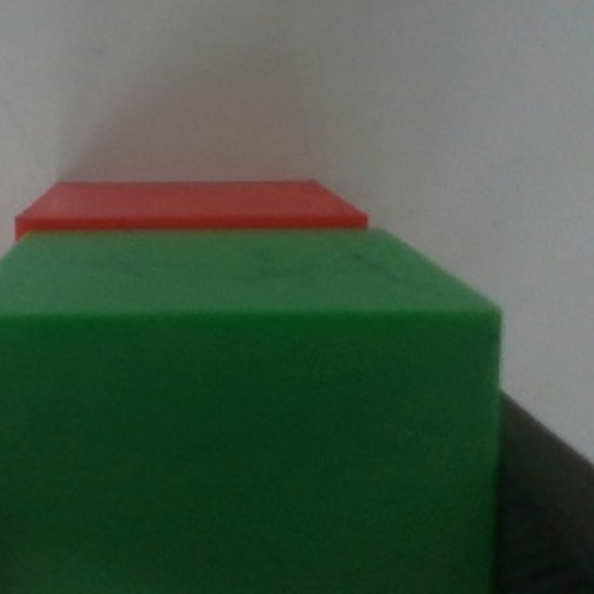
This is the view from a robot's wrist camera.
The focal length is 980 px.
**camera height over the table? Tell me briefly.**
The camera is at 0.182 metres.

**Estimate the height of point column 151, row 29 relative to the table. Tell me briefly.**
Its height is 0.000 metres.

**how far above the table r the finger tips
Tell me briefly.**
The tips are 0.067 metres up.

